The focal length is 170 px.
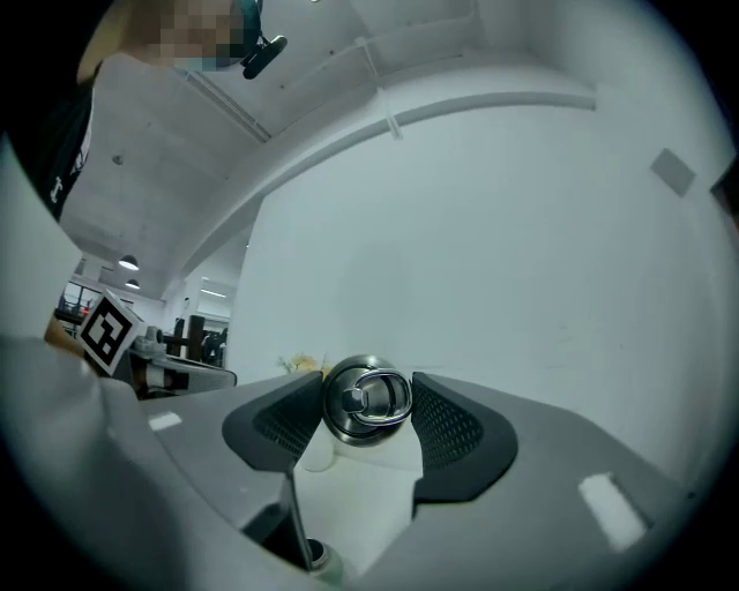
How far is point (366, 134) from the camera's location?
72.2 cm

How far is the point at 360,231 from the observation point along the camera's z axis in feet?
1.930

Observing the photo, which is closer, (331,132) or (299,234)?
(299,234)

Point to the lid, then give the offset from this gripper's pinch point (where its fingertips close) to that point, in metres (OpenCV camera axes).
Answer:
[365,399], offset (0.004, 0.000, -0.029)

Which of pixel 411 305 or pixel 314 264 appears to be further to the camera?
pixel 314 264

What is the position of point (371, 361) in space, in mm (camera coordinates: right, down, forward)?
(0, 40, 95)

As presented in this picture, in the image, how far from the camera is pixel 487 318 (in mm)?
361

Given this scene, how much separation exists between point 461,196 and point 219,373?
67.9cm

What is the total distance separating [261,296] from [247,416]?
0.852 meters

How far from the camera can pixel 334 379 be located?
9.4 cm

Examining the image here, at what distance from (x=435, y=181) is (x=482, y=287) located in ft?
1.279

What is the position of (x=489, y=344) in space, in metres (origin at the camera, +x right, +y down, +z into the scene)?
(0.270, 0.122, 0.344)

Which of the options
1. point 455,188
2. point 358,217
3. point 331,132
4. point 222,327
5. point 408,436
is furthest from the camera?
point 222,327

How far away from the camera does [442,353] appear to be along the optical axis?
0.383m

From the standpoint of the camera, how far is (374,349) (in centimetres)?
45.8

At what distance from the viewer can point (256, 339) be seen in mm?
688

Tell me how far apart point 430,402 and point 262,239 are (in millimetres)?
1108

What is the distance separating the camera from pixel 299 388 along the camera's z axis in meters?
0.072
